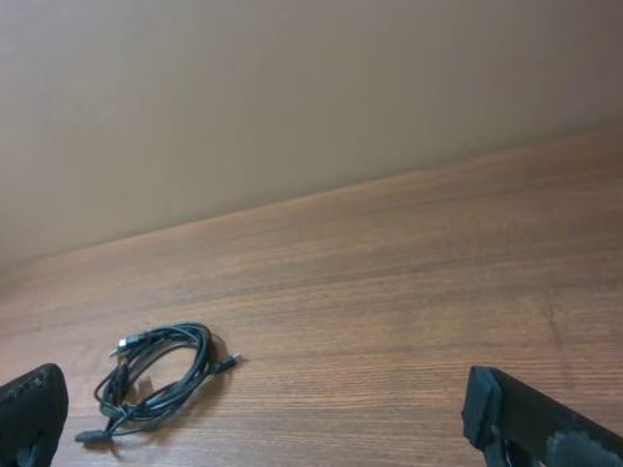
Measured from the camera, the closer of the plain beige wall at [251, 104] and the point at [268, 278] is the point at [268, 278].
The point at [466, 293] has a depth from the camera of 0.371 m.
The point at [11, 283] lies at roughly 0.756 m from the camera.
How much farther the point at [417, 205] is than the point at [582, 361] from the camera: 0.235 m.
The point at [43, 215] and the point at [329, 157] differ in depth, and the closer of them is the point at [329, 157].
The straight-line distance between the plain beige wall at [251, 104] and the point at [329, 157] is 0.138 m.
